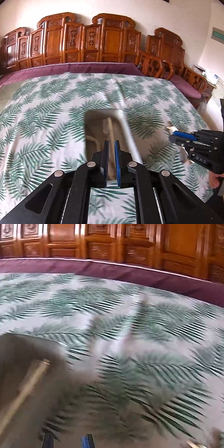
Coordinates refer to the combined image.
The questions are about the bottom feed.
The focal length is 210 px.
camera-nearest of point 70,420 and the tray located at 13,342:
point 70,420
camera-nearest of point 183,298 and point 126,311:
point 126,311
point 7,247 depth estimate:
136.2 cm
